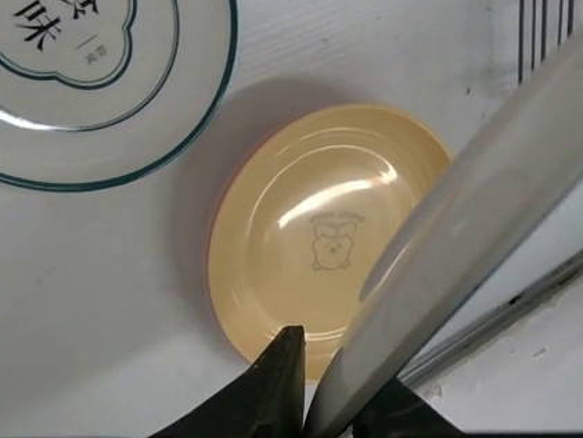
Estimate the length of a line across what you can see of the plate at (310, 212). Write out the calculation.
Actual span ≈ 18.0 cm
Edges: (235, 347), (379, 107)
Apparent span = √((379 − 235)² + (347 − 107)²) = 280 px
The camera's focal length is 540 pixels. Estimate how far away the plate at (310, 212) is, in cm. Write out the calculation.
Distance from the camera = focal length × actual span / apparent span = 540 × 18.0 / 280 = 34.7 cm
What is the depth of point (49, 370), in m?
0.325
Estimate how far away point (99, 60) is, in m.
0.280
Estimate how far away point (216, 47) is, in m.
0.305
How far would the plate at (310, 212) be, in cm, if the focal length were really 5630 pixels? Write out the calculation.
Distance from the camera = focal length × actual span / apparent span = 5630 × 18.0 / 280 = 361.9 cm
